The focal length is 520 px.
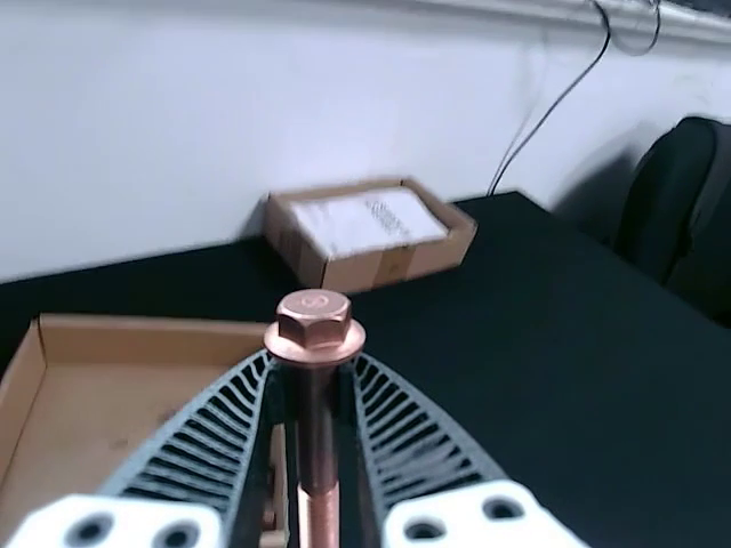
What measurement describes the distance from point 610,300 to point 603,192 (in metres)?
0.44

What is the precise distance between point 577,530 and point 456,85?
1.503ft

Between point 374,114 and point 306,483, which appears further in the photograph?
point 374,114

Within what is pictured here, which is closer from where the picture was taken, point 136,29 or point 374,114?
point 136,29

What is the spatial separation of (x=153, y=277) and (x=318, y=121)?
20.9cm

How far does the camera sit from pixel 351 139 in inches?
21.31

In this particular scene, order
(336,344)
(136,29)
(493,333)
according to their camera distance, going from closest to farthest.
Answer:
(336,344) → (136,29) → (493,333)

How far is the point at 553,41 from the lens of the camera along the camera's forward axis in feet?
2.11

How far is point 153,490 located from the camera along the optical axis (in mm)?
82

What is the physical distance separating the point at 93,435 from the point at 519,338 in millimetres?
359

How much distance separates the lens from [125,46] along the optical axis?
0.35m

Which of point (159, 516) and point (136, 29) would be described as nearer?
point (159, 516)

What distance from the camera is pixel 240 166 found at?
46.8cm

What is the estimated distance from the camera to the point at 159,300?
413mm

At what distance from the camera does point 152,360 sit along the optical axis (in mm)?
349

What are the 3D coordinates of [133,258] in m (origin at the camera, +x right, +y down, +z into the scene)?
(-0.191, -0.006, 0.448)

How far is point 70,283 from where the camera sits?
0.41 metres

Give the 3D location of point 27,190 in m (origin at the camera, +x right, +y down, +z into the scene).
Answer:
(-0.235, -0.054, 0.374)

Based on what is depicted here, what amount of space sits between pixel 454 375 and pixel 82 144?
1.098 feet

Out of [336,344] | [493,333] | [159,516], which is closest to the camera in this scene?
[159,516]

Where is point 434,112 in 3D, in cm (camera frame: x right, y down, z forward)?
(9.2, -17.7, 60.1)

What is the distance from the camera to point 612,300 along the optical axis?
0.58 meters

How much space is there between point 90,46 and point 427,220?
0.33 metres
